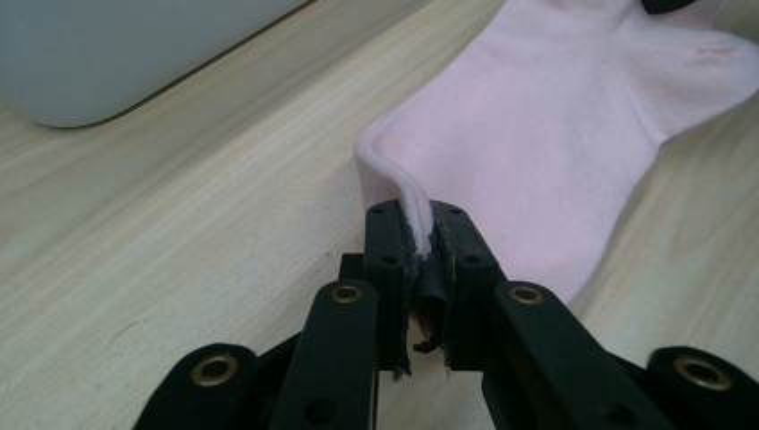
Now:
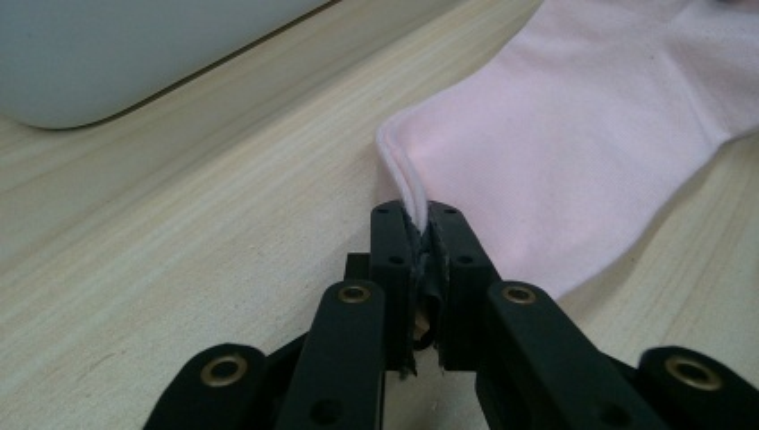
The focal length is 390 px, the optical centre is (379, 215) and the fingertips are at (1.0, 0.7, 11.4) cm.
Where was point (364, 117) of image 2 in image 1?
[345, 112]
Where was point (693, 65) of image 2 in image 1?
[634, 72]
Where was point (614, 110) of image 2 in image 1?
[574, 111]
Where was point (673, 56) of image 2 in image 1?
[620, 62]
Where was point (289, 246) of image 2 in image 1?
[280, 229]
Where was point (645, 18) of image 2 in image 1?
[594, 26]
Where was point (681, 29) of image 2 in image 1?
[622, 40]
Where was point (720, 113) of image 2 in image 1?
[658, 117]
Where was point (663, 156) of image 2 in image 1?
[618, 158]
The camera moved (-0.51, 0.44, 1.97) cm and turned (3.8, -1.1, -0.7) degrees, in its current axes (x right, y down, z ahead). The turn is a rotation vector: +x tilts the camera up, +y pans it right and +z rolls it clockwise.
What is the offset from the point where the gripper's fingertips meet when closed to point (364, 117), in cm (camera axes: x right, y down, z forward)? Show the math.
Match in image 1: (345, 112)
Lens distortion: small
With the camera's turn undone = (345, 112) rotated by (-3.8, 1.1, 0.7) degrees = (354, 139)
Shift in y = 139 - 117 = 22 px
Pixels from centre = 139 - 215 = -76 px
Depth = (focal length * move down - pixels from centre * move ahead) / shift = (390 * 0.44 - (-76) * 1.97) / 22 = (171.6 - (-149.72)) / 22 = 321.32 / 22 = 14.6 cm
Right of the camera = (x - centre x) * depth / focal length = (364 - 379) * 14.6 / 390 = -0.6 cm
Down from the camera = (y - centre y) * depth / focal length = (117 - 215) * 14.6 / 390 = -3.7 cm
Offset = (right, down, depth) - fingertips = (-0.6, -3.7, 14.6) - (1.0, 0.7, 11.4) = (-1.6, -4.4, 3.2) cm
Between the fingers? no
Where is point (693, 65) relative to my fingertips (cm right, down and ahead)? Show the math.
Match in image 1: (634, 72)
Lens distortion: small
With the camera's turn undone = (634, 72) rotated by (-3.8, 1.1, 0.7) degrees = (641, 102)
Shift in x = 641 - 693 = -52 px
Pixels from centre = 641 - 379 = 262 px
Depth = (focal length * move right - pixels from centre * move ahead) / shift = (390 * (-0.51) - 262 * 1.97) / (-52) = (-198.9 - 516.14) / (-52) = -715.04 / (-52) = 13.8 cm
Right of the camera = (x - centre x) * depth / focal length = (693 - 379) * 13.8 / 390 = 11.1 cm
Down from the camera = (y - centre y) * depth / focal length = (65 - 215) * 13.8 / 390 = -5.3 cm
Offset = (right, down, depth) - fingertips = (11.1, -5.3, 13.8) - (1.0, 0.7, 11.4) = (10.1, -6.0, 2.4) cm
Between the fingers? no
